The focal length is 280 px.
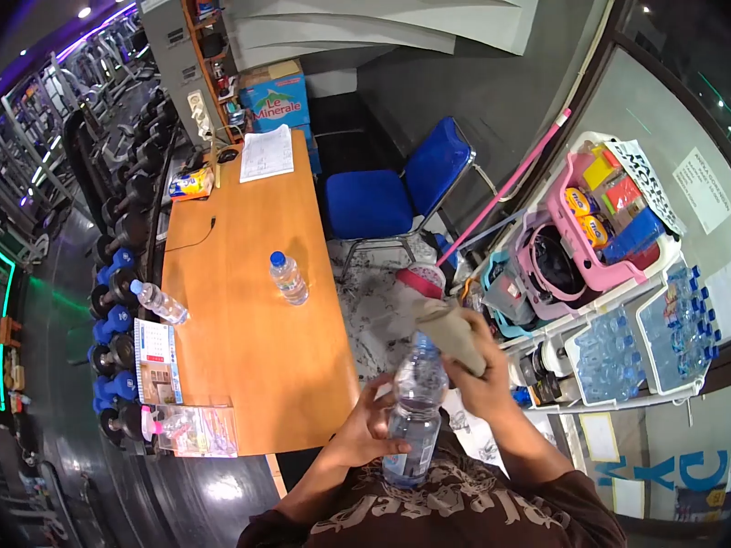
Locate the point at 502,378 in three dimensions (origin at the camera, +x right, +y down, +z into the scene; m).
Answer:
(0.150, 0.114, 0.267)

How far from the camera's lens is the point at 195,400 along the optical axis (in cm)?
65.9

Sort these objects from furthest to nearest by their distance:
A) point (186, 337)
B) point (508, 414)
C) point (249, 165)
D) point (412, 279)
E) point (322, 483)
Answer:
1. point (412, 279)
2. point (249, 165)
3. point (186, 337)
4. point (322, 483)
5. point (508, 414)

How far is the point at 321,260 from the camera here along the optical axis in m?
0.85

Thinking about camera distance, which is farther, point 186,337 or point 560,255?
point 560,255

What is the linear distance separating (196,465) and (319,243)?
1.62 m

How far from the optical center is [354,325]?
1618 millimetres

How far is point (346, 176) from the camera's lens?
1.43 m

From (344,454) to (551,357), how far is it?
0.98 m

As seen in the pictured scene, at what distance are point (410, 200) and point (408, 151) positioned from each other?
40.28 inches

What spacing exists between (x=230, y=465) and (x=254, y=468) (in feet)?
0.49

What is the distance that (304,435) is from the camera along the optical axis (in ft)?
2.02

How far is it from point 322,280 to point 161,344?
550mm

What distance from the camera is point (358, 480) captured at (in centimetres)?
36.4

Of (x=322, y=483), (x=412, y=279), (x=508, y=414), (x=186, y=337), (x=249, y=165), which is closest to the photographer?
(x=508, y=414)

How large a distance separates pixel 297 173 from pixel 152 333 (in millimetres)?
774

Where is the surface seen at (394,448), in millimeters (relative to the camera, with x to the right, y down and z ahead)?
(35, 210, 292)

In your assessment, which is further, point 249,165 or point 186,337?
point 249,165

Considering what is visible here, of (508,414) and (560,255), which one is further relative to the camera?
(560,255)

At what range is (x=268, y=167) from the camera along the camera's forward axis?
1.04 meters

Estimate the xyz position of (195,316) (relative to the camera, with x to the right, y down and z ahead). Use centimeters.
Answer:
(-53.6, 13.2, 76.5)

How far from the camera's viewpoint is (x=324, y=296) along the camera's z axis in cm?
79.8

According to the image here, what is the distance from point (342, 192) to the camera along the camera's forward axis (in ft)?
4.60
